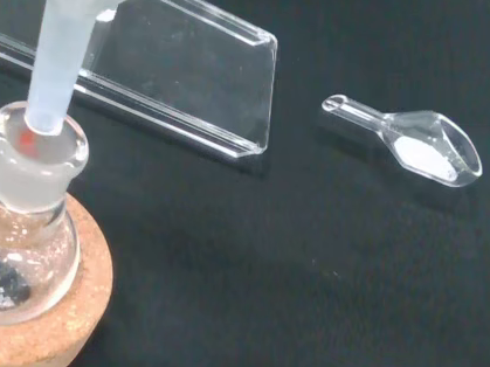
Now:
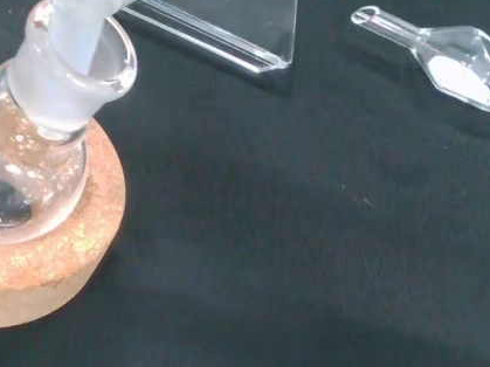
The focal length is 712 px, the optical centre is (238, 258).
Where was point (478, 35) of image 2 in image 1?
[438, 119]
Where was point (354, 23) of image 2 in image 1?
[325, 110]
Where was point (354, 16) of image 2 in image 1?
[325, 104]
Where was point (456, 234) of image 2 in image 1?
[419, 302]
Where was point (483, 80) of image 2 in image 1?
[445, 157]
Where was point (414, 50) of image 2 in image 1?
[380, 133]
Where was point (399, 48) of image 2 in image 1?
[366, 131]
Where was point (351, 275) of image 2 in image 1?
[320, 343]
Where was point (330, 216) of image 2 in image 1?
[301, 288]
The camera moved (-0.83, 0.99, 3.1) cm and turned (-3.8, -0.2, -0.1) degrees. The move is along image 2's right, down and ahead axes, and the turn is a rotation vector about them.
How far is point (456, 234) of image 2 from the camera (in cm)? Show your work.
In image 1: (419, 302)
Lens distortion: small
Corrected for the turn = (419, 302) rotated by (3.8, 0.2, 0.1) degrees = (421, 255)
Disparity in x = 421 − 456 = -35 px
Pixels from centre = 421 − 238 = 183 px
Depth = (focal length × move right − pixels from centre × move ahead) ÷ disparity = (712 × (-0.83) − 183 × 3.1) ÷ (-35) = (-590.96 − 567.3) ÷ (-35) = -1158.26 ÷ (-35) = 33.1 cm
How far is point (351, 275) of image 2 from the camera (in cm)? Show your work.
In image 1: (320, 343)
Lens distortion: small
Corrected for the turn = (320, 343) rotated by (3.8, 0.2, 0.1) degrees = (322, 296)
Disparity in x = 322 − 351 = -29 px
Pixels from centre = 322 − 238 = 84 px
Depth = (focal length × move right − pixels from centre × move ahead) ÷ disparity = (712 × (-0.83) − 84 × 3.1) ÷ (-29) = (-590.96 − 260.4) ÷ (-29) = -851.36 ÷ (-29) = 29.4 cm
